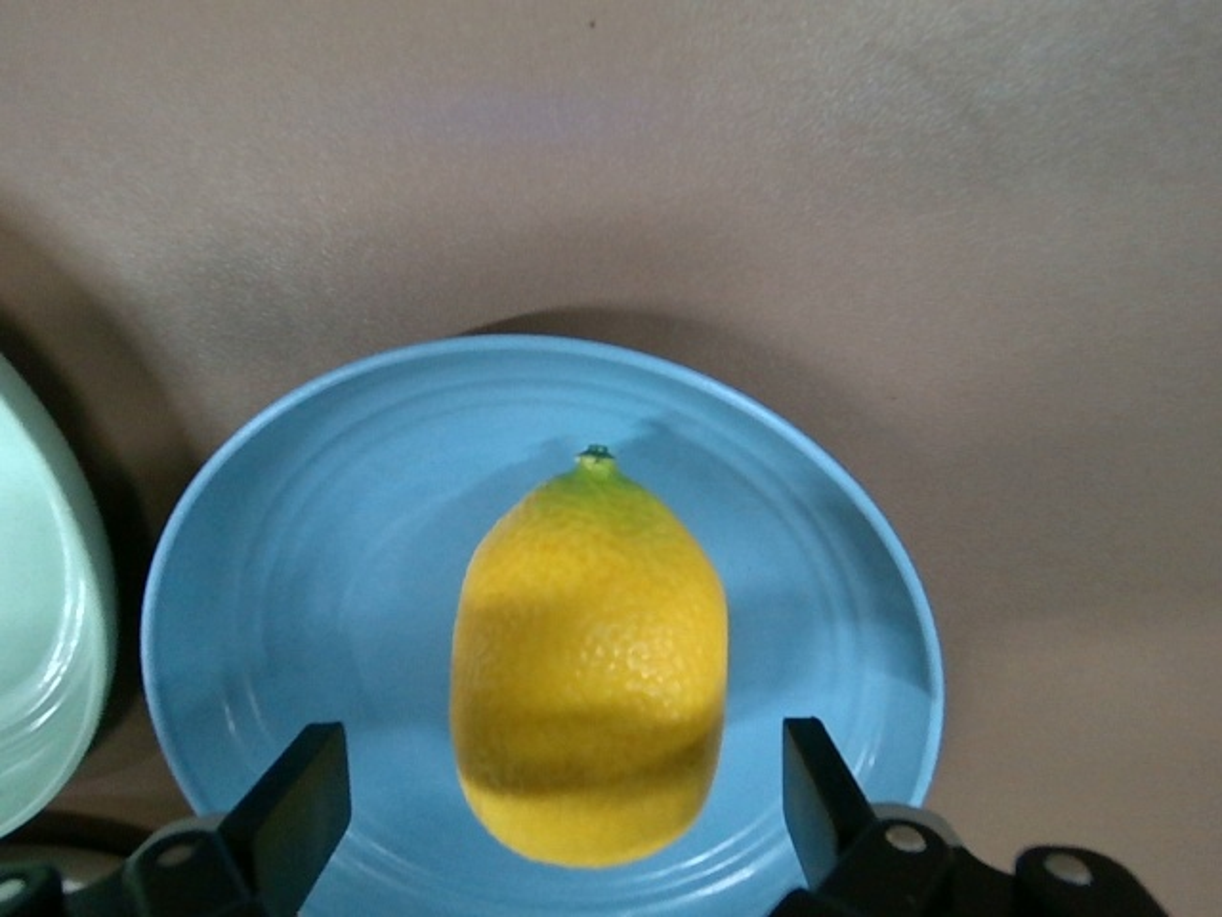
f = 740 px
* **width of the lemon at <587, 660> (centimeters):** 6
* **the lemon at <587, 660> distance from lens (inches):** 6
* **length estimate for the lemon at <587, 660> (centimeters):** 9
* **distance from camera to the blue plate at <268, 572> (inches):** 7
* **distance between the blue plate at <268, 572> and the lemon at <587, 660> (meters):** 0.09
